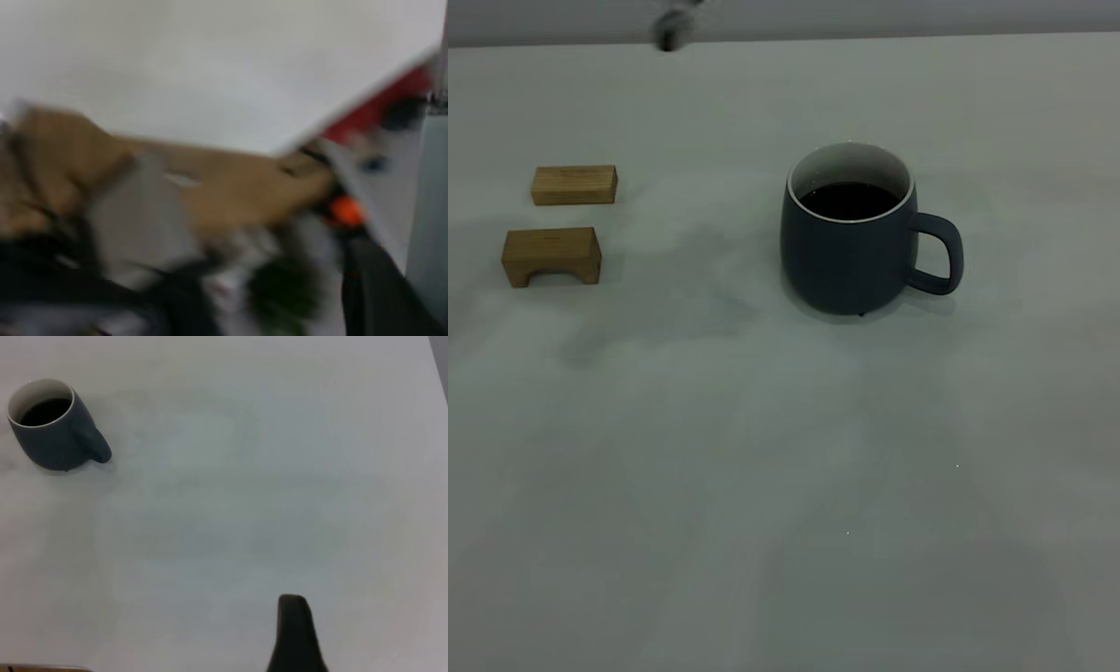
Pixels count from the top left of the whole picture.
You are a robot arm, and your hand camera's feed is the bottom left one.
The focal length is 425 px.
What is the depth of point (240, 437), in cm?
59.6
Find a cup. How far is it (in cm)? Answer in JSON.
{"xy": [52, 431], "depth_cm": 49.8}
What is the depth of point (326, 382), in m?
0.650
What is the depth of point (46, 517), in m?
0.532
